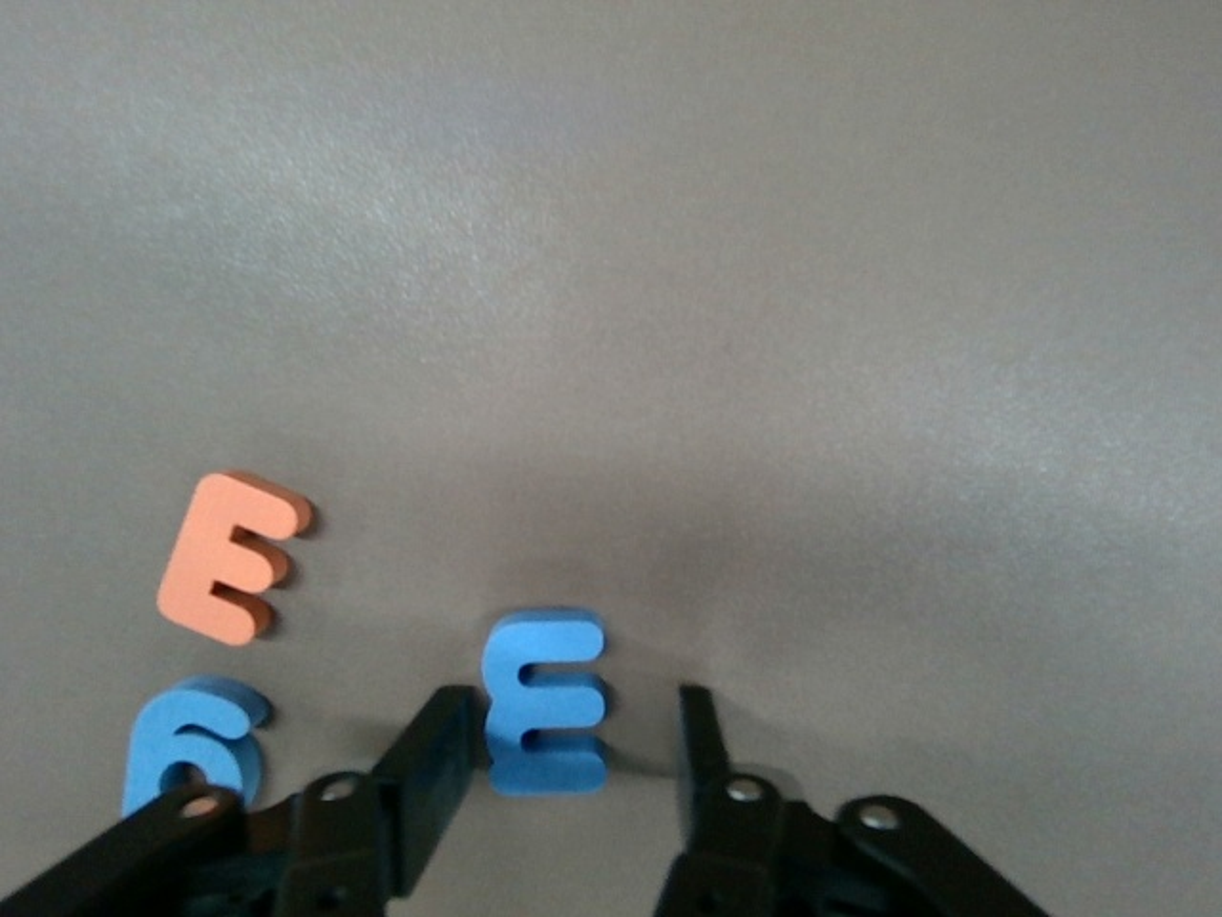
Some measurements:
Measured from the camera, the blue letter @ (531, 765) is 149 millimeters away.
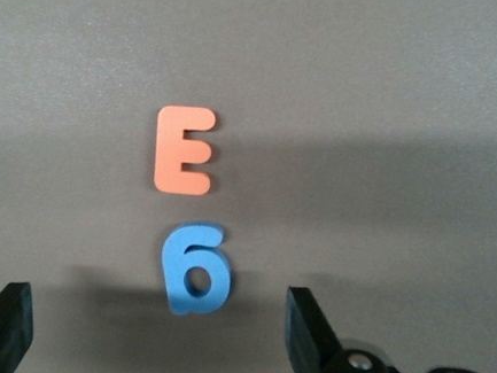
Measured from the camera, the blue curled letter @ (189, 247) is 166 millimeters away.
